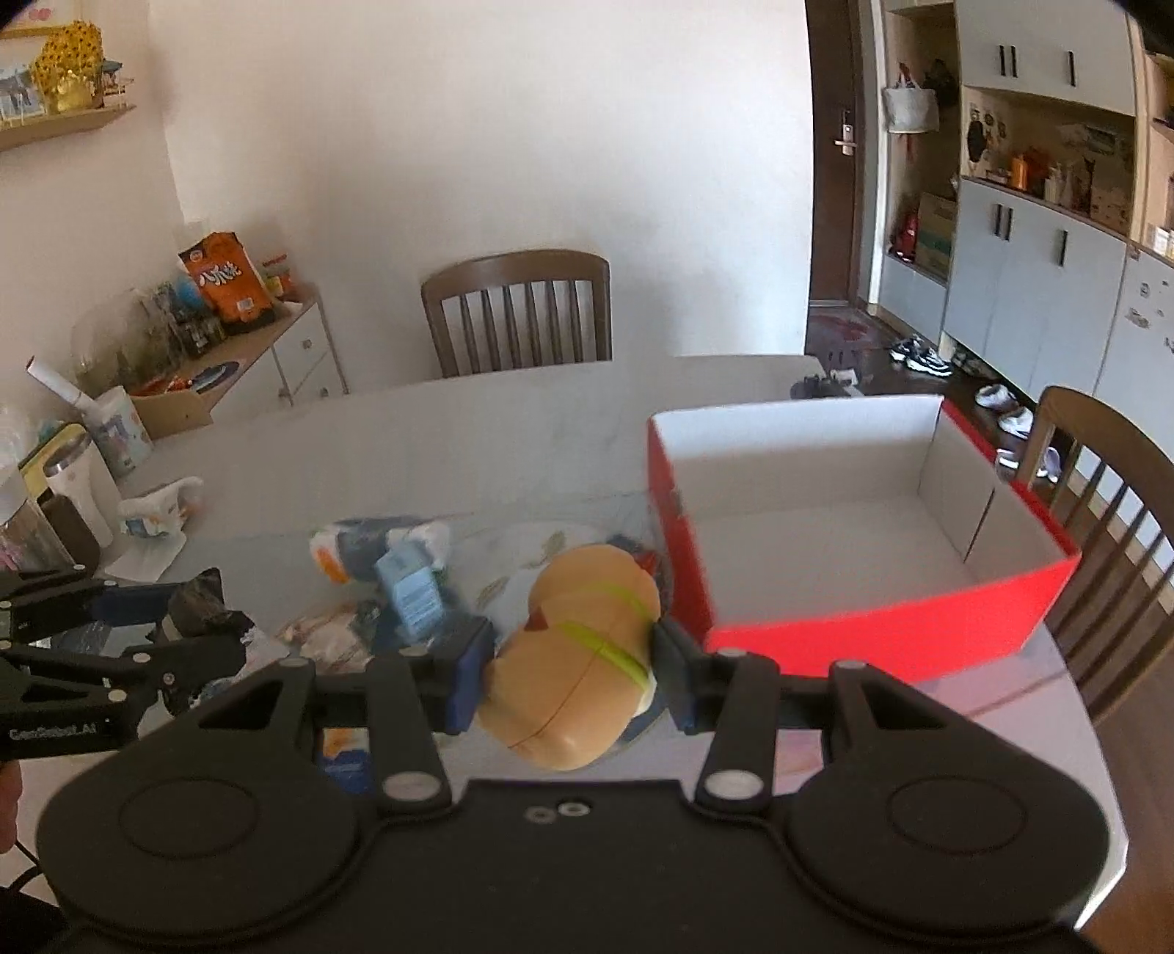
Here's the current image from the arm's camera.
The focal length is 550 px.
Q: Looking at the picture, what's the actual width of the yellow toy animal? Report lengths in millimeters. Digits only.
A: 37
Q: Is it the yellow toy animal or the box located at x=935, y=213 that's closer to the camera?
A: yellow toy animal
